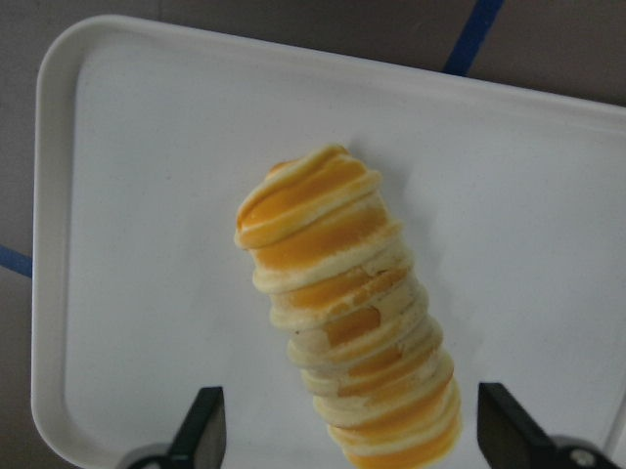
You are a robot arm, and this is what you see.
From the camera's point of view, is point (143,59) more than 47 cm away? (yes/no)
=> No
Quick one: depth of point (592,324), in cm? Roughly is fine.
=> About 22 cm from the camera.
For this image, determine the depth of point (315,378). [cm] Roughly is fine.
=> Roughly 19 cm from the viewpoint.
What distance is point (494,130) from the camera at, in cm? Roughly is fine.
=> I'd say 20 cm.
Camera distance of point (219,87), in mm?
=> 195 mm from the camera.
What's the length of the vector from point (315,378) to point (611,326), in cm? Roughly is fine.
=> About 15 cm, straight-line.
